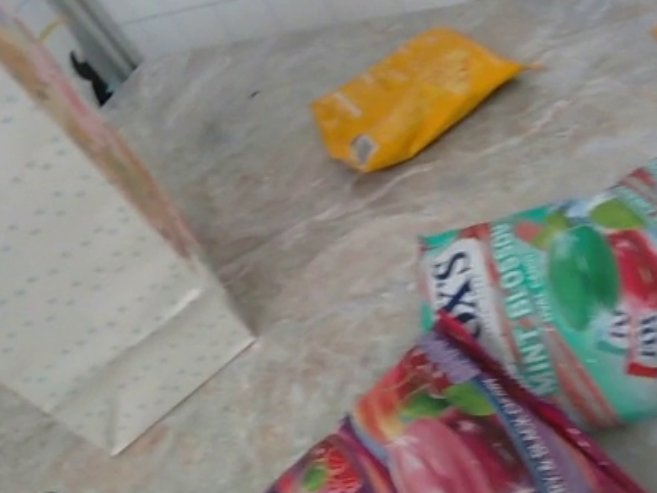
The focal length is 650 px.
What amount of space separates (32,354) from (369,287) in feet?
0.59

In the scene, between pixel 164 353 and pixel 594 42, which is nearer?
pixel 164 353

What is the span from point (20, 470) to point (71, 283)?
0.19m

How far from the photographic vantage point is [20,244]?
0.29 metres

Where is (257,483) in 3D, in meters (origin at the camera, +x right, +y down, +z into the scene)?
(-0.036, 0.122, 0.328)

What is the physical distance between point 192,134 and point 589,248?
0.44 meters

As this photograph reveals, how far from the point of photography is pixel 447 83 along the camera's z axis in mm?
435

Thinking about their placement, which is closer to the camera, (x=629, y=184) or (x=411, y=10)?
(x=629, y=184)

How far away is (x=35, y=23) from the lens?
80.3 cm

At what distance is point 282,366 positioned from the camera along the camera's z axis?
0.38m

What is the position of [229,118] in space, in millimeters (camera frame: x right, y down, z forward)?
(-91, -119, 621)

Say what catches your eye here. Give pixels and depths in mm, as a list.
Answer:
- teal packet (578,290): 273 mm

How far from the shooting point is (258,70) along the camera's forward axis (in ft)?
2.17

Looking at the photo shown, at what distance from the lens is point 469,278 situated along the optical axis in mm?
309

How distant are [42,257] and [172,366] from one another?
101 millimetres

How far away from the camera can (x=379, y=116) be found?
46.1cm

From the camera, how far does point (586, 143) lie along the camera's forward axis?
37.7cm

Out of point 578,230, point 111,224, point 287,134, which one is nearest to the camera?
point 578,230
